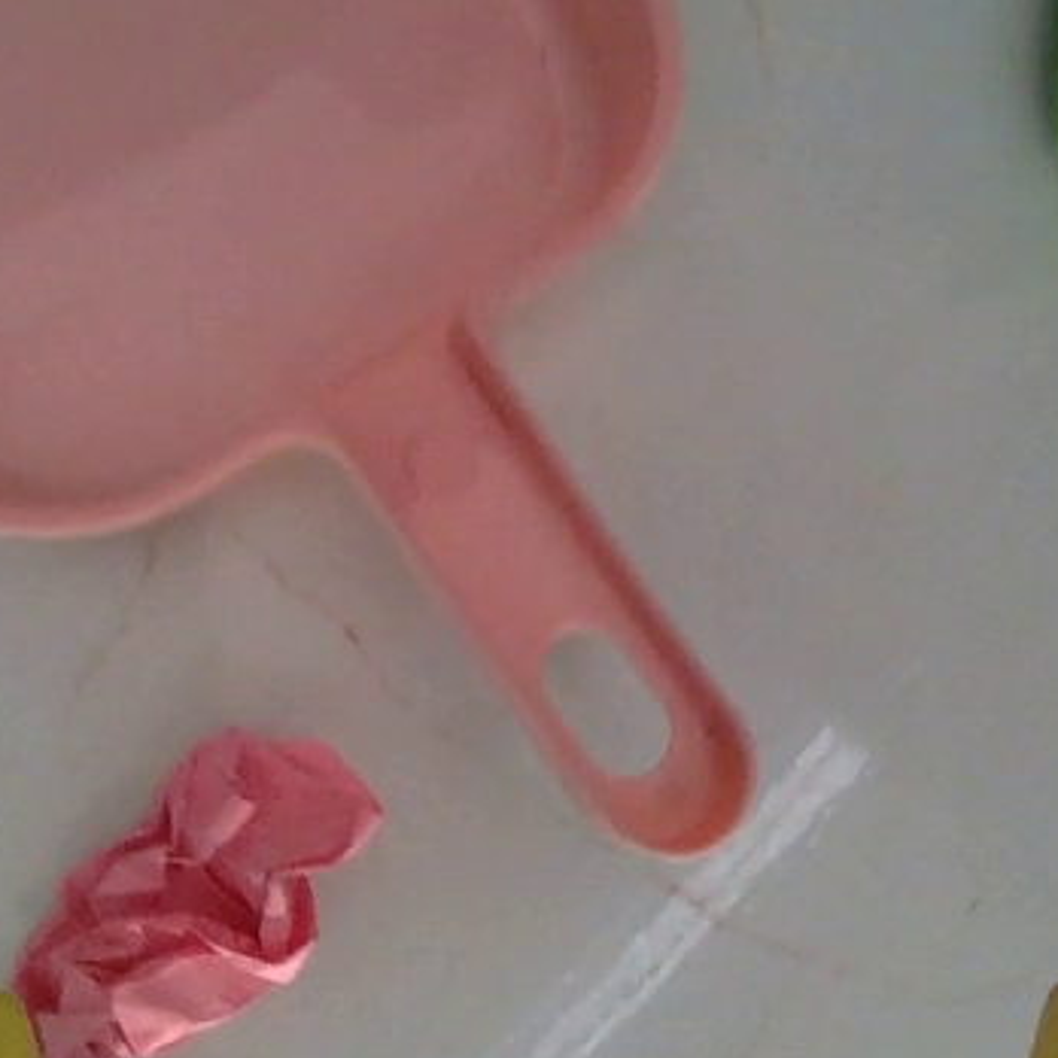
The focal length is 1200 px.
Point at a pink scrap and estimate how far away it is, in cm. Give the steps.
Location: (193, 916)
Edges: (67, 878), (221, 1020)
Size in pixels = sqrt((221 - 67)^2 + (1020 - 878)^2) = 209 px
True size: about 3.2 cm
Distance = focal length * true size / size in pixels = 1200 * 3.2 / 209 = 18.4 cm
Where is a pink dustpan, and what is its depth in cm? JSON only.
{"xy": [104, 186], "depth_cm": 18.8}
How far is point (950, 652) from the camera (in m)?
0.219
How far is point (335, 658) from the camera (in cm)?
19.7
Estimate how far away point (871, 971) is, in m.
0.217
